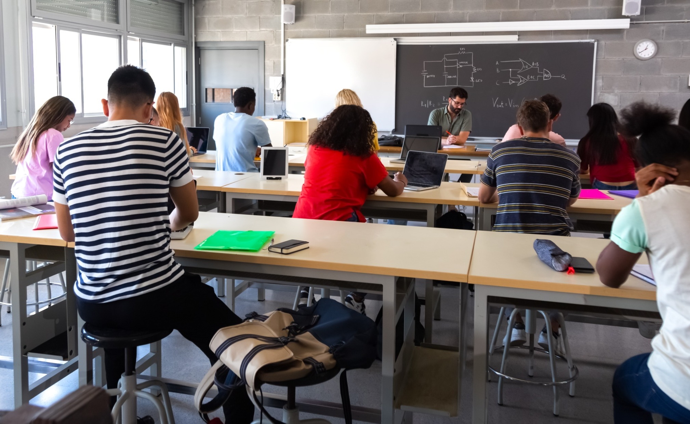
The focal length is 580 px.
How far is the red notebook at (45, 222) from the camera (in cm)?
232.4
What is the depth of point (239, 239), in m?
2.047
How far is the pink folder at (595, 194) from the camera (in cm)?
323.6
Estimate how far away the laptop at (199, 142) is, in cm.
532.8
